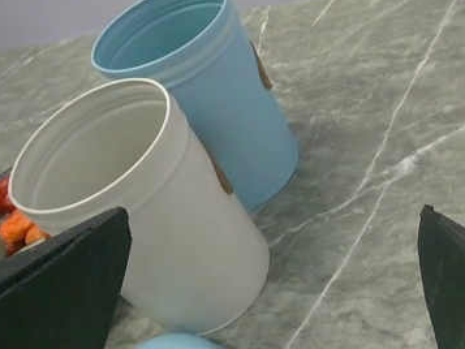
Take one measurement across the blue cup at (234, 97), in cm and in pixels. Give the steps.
Actual size ~ 17.9 cm
Edge pixels: (134, 5), (298, 156)
Apparent size = sqrt((298 - 134)**2 + (156 - 5)**2) = 223 px
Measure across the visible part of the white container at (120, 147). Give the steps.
Actual size ~ 18.2 cm
Edge pixels: (56, 113), (249, 305)
Apparent size = sqrt((249 - 56)**2 + (305 - 113)**2) = 272 px
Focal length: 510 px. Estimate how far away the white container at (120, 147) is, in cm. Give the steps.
Depth = focal length * actual size / apparent size = 510 * 18.2 / 272 = 34.1 cm
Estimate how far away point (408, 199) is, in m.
0.38
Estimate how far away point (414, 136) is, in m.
0.42
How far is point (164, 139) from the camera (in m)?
0.27
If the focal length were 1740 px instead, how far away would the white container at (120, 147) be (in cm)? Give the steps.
Depth = focal length * actual size / apparent size = 1740 * 18.2 / 272 = 116.4 cm
